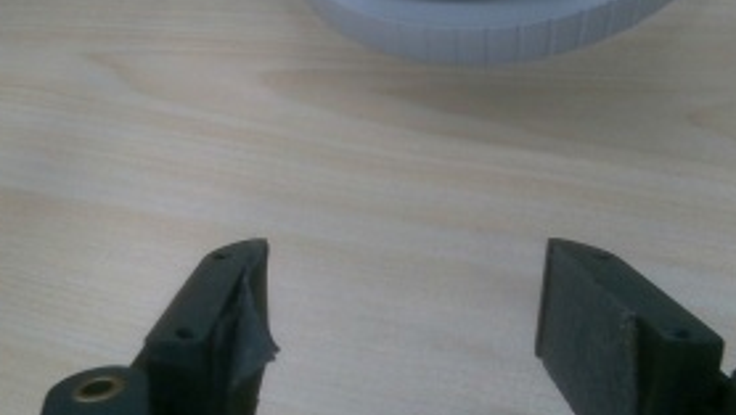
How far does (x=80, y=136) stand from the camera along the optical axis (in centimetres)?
22.2

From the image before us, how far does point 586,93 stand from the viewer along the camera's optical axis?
0.19 metres

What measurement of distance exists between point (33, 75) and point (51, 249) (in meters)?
0.10

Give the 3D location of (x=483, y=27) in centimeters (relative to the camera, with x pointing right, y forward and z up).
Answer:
(3.8, 19.5, 5.9)

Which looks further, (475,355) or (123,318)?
(123,318)

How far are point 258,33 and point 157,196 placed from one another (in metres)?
0.08

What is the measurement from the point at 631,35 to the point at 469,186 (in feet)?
0.26

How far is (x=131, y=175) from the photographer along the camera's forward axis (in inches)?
8.11

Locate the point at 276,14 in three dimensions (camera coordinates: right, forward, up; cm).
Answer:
(-3.7, 23.9, 7.9)

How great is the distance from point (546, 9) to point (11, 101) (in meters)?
0.21

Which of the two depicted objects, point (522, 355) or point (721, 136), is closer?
point (522, 355)

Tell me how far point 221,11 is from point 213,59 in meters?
0.03

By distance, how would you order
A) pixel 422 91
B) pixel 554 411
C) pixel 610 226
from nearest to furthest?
pixel 554 411 → pixel 610 226 → pixel 422 91

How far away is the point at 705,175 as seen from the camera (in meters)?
0.17

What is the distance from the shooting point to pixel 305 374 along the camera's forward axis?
6.08 inches

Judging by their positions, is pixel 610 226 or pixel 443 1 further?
pixel 443 1

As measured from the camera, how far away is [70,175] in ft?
0.69

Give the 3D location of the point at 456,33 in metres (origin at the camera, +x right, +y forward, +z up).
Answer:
(0.030, 0.198, 0.058)

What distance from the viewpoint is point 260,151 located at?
20.1cm

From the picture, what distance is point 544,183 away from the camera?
0.570 ft

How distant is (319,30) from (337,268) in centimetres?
10.5

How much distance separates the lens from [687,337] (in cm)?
7.0

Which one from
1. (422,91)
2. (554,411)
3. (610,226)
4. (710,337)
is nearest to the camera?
(710,337)
